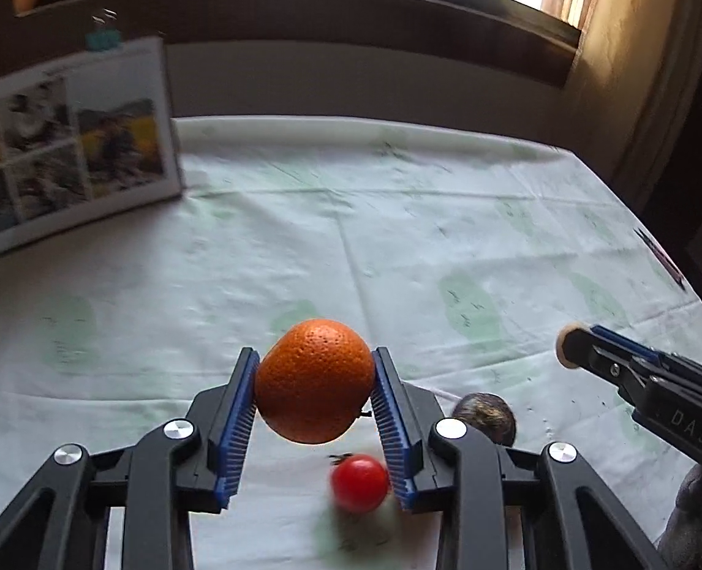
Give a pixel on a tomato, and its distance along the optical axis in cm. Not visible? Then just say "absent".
(x=360, y=482), 15.0 centimetres
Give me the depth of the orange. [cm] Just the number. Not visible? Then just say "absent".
10.3
